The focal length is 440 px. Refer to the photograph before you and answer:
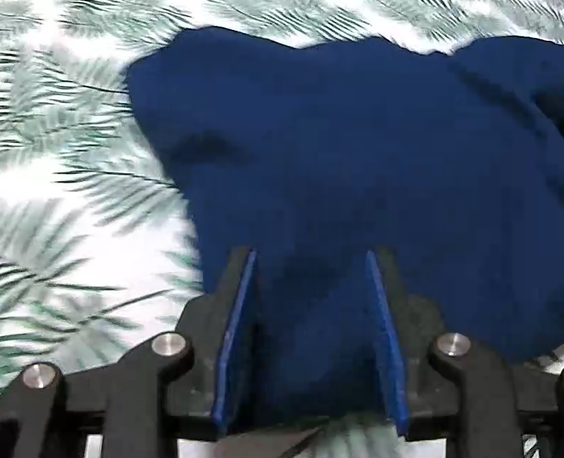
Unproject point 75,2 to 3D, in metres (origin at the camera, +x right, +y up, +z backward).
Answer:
(-0.246, 0.247, -0.417)

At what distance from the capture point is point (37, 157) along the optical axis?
27.9cm

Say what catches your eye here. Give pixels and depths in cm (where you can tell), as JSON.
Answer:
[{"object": "large navy blue garment", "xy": [426, 159]}, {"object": "leaf-print bed cover", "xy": [31, 116], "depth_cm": 30.8}]

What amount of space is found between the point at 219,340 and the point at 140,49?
387 millimetres

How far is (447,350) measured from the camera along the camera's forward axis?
0.08 metres

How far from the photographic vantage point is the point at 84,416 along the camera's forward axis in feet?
0.23

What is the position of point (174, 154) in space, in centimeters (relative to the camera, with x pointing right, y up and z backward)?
(-6.7, 4.4, -26.4)

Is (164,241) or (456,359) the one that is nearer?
(456,359)

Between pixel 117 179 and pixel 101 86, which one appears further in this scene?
pixel 101 86

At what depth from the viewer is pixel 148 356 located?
7.8cm

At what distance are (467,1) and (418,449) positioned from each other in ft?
2.00

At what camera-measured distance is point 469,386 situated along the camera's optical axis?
0.07m

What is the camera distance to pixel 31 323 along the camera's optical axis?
0.598 feet

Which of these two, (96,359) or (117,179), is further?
(117,179)

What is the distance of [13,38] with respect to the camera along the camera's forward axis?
396 millimetres

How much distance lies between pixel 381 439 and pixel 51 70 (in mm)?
384

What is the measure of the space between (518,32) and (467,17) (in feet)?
0.24

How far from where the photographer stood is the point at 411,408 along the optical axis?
0.07 m
